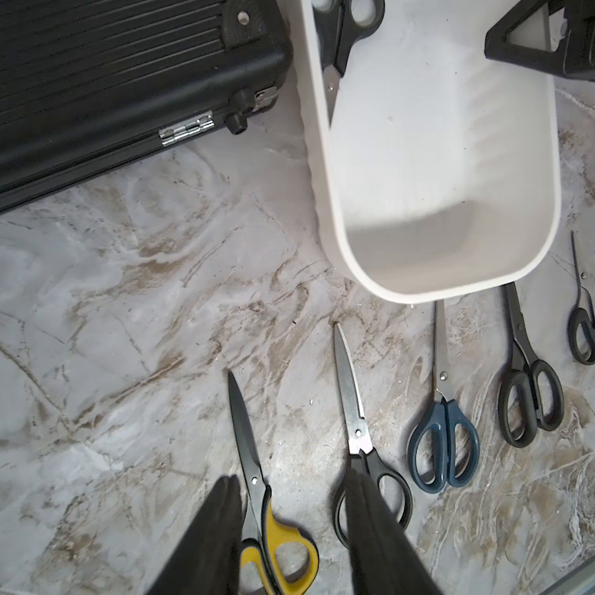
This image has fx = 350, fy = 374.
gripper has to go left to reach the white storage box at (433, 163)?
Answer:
no
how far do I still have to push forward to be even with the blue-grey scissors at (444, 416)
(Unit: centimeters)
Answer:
14.9 centimeters or so.
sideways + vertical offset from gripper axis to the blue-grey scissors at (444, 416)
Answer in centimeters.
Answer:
Go 12.0 centimeters to the right and 12.8 centimeters down.
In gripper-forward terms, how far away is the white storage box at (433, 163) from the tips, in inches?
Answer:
About 8.9 inches, forward only.
